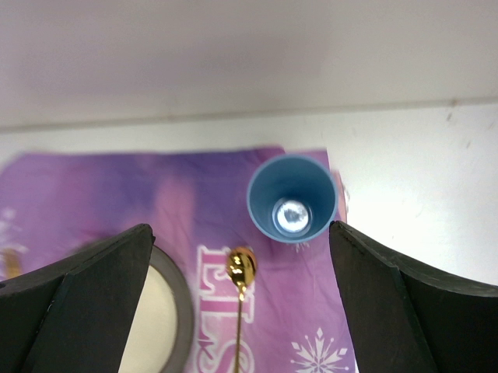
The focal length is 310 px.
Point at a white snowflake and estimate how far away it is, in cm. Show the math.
Pixel: (319, 357)
Opposite edges: (295, 350), (347, 350)
Size in pixels = 347 - 295 = 52 px
Physical size ≈ 6.2 cm
Distance from the camera = focal length · physical size / size in pixels = 310 · 6.2 / 52 = 37.0 cm
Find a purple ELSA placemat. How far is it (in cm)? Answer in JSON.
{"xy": [63, 202], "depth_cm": 46.3}
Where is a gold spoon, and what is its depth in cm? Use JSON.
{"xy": [241, 260], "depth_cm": 38.9}
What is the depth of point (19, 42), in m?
0.318
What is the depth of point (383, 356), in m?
0.089
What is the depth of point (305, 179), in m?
0.349
